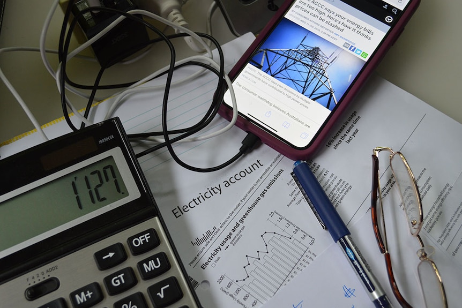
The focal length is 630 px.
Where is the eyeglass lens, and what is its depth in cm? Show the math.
Location: (407, 192)
Edge pixels: (397, 152), (417, 232)
Span in the image = sqrt((417 - 397)^2 + (232 - 152)^2) = 82 px
Real span ≈ 5.0 cm
Depth = focal length * real span / span in the image = 630 * 5.0 / 82 = 38.4 cm
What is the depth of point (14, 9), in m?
0.442
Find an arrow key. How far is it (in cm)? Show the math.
Location: (110, 256)
Edge pixels: (96, 263), (124, 249)
Span in the image = sqrt((124 - 96)^2 + (263 - 249)^2) = 31 px
Real span ≈ 1.7 cm
Depth = focal length * real span / span in the image = 630 * 1.7 / 31 = 34.5 cm
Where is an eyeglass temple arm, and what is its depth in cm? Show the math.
Location: (374, 203)
Edge pixels: (372, 154), (382, 253)
Span in the image = sqrt((382 - 372)^2 + (253 - 154)^2) = 100 px
Real span ≈ 5.9 cm
Depth = focal length * real span / span in the image = 630 * 5.9 / 100 = 37.2 cm
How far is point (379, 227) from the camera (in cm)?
37.3
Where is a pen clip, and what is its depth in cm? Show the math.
Location: (308, 201)
Edge pixels: (291, 172), (325, 229)
Span in the image = sqrt((325 - 291)^2 + (229 - 172)^2) = 66 px
Real span ≈ 4.0 cm
Depth = focal length * real span / span in the image = 630 * 4.0 / 66 = 38.2 cm
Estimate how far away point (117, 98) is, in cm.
40.2
